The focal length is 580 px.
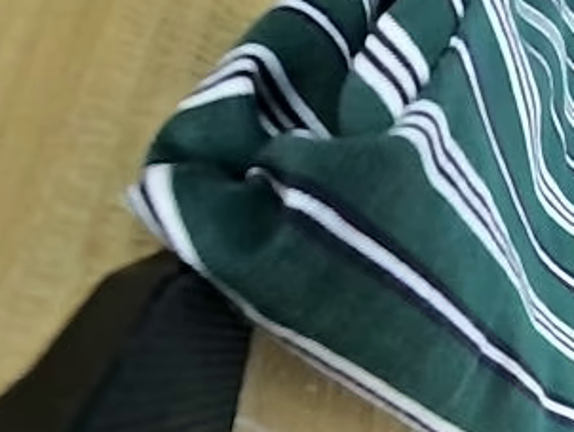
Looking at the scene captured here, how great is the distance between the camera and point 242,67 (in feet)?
0.320

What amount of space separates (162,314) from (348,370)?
0.039 metres

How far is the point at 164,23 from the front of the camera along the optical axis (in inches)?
4.41

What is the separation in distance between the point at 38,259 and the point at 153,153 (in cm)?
2.4

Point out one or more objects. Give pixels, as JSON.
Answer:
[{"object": "T-shirt", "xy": [552, 149]}]

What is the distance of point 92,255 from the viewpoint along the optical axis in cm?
9.5

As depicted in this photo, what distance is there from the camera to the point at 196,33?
11.5 cm

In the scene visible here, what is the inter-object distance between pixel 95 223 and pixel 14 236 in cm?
1.1

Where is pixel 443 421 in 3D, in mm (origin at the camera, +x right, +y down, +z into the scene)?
(30, 39, 109)

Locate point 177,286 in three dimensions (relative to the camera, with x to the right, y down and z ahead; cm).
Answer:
(-1.3, 0.9, 7.4)

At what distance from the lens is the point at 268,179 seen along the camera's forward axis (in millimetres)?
82

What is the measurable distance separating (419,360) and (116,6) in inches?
3.28

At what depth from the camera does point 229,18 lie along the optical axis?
11.9cm

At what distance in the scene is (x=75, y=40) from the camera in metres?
0.104

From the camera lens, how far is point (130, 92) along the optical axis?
106 mm
